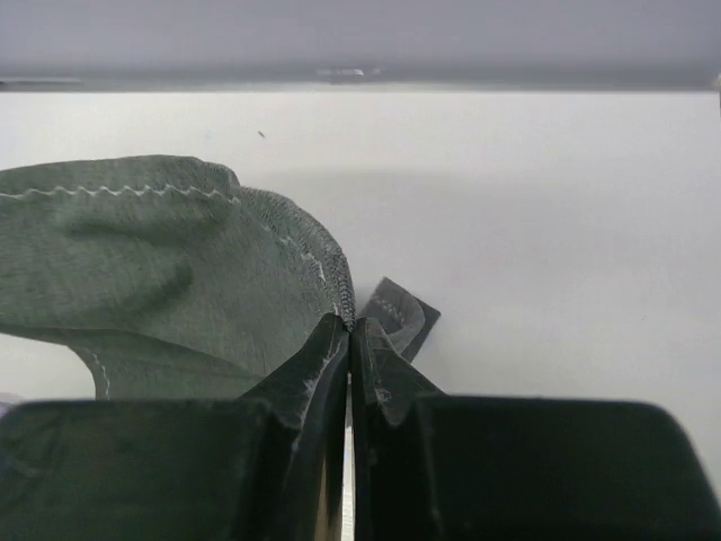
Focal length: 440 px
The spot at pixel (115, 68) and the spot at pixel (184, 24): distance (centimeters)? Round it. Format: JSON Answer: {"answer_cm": 18}
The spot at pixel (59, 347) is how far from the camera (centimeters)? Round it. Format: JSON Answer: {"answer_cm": 59}
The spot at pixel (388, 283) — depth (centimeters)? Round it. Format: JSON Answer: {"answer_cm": 53}
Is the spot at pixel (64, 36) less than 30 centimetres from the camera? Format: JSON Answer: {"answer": false}
